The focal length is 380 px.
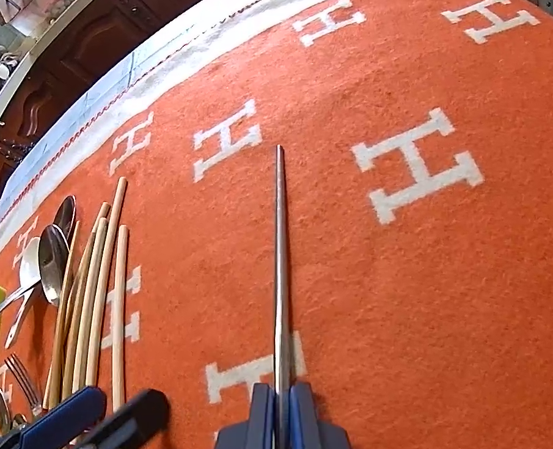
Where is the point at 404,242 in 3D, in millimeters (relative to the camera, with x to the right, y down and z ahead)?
(46, 6, 130)

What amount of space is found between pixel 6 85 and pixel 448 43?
1.012m

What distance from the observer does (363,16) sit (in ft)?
0.710

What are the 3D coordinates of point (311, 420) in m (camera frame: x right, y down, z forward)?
(0.009, 0.052, 0.090)

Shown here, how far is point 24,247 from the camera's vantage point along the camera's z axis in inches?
12.71

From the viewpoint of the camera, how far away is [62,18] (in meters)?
0.844

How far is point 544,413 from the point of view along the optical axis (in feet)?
0.257

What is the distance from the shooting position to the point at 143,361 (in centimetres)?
16.5

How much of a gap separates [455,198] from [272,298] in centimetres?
8.1

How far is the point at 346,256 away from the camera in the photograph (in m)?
0.139

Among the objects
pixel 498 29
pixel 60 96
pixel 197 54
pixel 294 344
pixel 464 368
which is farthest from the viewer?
pixel 60 96

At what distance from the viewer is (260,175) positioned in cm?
18.4

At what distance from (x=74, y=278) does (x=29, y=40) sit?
1253 millimetres

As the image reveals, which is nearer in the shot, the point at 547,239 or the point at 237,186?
the point at 547,239

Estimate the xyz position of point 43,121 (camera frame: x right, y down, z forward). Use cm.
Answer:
(-62.1, -30.9, 85.1)

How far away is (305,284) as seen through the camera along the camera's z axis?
0.464 feet

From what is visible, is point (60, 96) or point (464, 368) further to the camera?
point (60, 96)

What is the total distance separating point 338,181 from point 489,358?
9.3 centimetres

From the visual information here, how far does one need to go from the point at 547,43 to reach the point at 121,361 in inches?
10.95

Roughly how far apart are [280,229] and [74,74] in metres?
1.158

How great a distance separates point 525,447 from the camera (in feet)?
0.251

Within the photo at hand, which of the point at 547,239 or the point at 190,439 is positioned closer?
the point at 547,239

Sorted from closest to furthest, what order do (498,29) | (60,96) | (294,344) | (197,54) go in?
1. (294,344)
2. (498,29)
3. (197,54)
4. (60,96)
